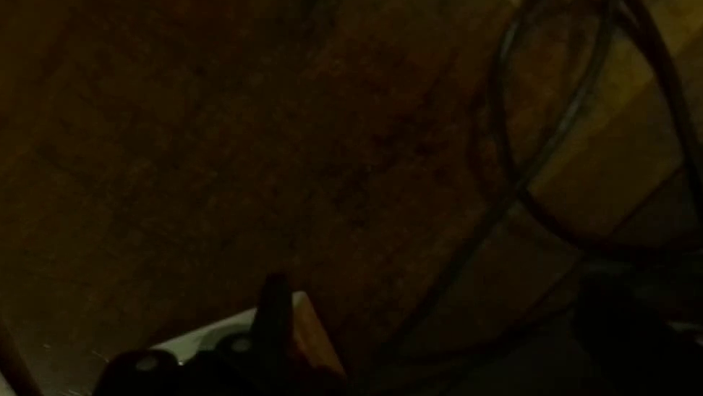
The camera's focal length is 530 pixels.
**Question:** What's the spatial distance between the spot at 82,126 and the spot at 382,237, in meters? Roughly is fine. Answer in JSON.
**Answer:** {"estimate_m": 0.15}

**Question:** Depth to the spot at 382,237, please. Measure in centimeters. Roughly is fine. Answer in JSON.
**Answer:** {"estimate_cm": 26}

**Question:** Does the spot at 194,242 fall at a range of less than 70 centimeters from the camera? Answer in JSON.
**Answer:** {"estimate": true}

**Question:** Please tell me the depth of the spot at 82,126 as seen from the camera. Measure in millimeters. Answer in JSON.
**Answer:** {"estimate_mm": 252}

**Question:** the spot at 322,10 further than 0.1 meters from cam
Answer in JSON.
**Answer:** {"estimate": true}

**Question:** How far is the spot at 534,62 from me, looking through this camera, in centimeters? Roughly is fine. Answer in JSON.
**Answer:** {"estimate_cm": 23}

